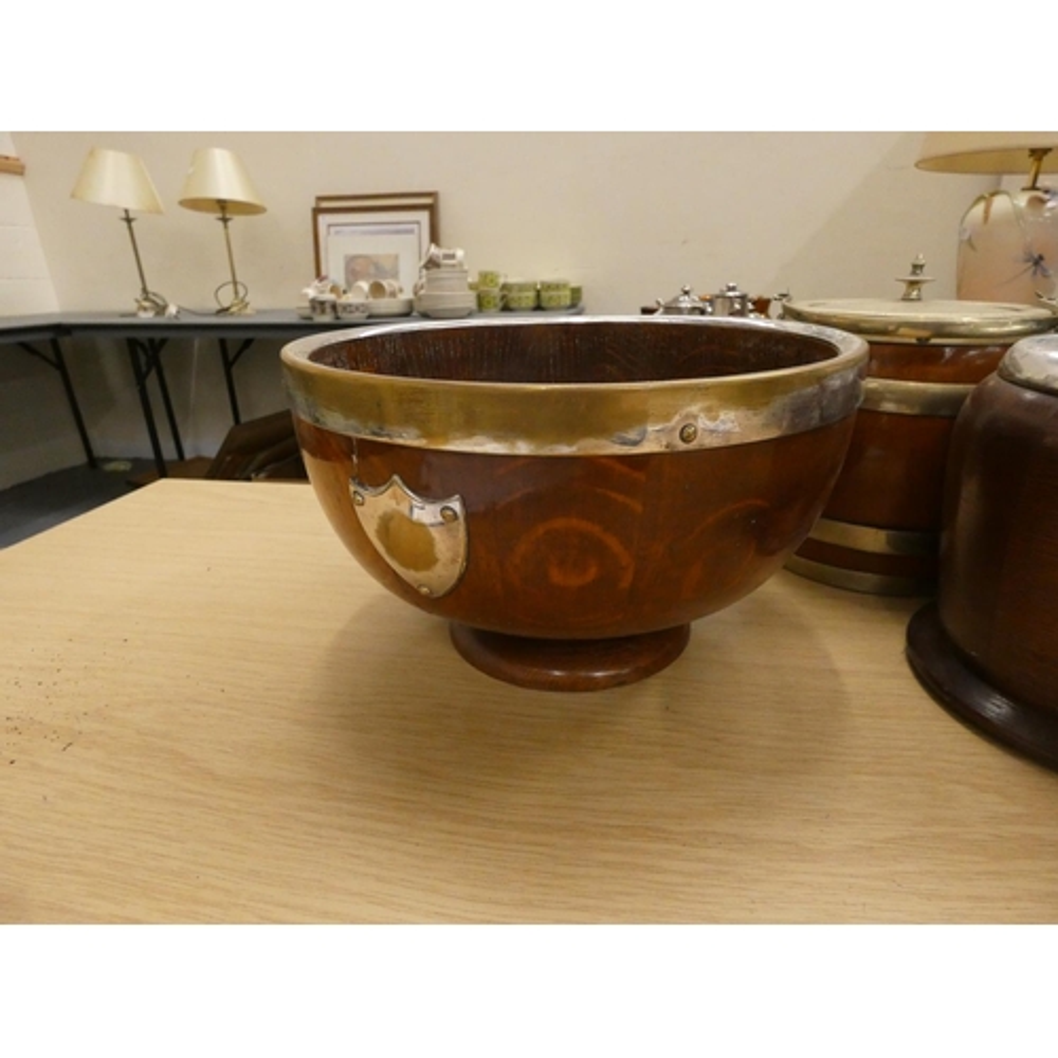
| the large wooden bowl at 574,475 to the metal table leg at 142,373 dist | 196.9 centimetres. |
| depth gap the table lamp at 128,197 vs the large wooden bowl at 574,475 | 157.0 centimetres. |
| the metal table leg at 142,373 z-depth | 209.8 centimetres. |
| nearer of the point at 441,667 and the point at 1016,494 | The point at 1016,494. |
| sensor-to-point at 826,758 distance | 44.8 centimetres. |
